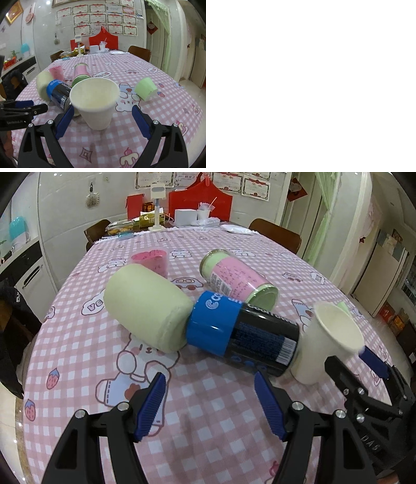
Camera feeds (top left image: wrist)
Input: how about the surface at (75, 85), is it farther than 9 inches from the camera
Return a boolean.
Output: False
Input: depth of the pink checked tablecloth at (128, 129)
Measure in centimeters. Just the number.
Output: 13.9
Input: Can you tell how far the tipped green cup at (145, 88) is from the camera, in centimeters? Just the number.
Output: 18.1
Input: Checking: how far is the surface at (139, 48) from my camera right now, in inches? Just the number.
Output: 31.5
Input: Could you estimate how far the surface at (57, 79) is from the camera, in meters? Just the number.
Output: 0.304
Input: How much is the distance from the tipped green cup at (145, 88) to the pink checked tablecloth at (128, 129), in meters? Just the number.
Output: 0.106
